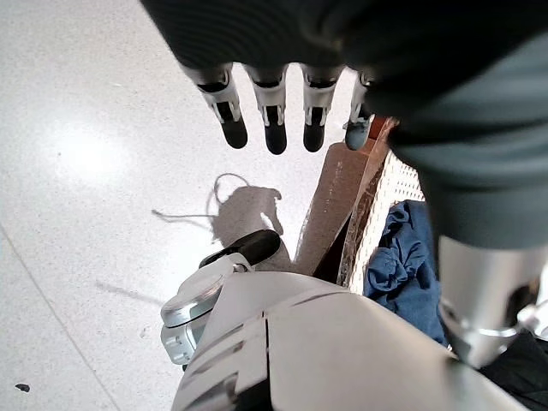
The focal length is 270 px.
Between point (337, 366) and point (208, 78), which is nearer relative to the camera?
point (337, 366)

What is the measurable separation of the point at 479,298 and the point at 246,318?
9.8cm

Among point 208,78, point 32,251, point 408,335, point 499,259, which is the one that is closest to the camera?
point 499,259

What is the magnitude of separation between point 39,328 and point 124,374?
0.20 m

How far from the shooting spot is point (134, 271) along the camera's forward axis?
597 mm

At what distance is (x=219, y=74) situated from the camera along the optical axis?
4.61 inches

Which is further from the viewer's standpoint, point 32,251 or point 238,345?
point 32,251

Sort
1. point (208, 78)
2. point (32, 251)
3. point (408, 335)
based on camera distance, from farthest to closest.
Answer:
point (32, 251)
point (208, 78)
point (408, 335)

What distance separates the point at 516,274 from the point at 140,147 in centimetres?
68.2

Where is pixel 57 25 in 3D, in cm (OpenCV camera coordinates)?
(-50.0, -44.0, 59.5)

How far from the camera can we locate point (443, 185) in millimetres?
61

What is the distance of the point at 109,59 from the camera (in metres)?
0.61

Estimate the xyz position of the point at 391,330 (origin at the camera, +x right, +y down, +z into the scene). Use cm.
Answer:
(3.9, 3.8, 9.4)

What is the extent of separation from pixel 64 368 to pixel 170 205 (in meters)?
0.41

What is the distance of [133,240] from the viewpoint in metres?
0.60

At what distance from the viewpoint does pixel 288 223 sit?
0.65m

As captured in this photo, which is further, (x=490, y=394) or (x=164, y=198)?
(x=164, y=198)

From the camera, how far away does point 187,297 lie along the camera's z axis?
27.4cm

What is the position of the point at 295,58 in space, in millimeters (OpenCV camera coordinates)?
(5, -48, 80)

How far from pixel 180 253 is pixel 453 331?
1.952 feet

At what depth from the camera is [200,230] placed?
0.62 meters

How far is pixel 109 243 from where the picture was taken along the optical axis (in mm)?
594

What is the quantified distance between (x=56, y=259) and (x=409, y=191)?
0.72 m
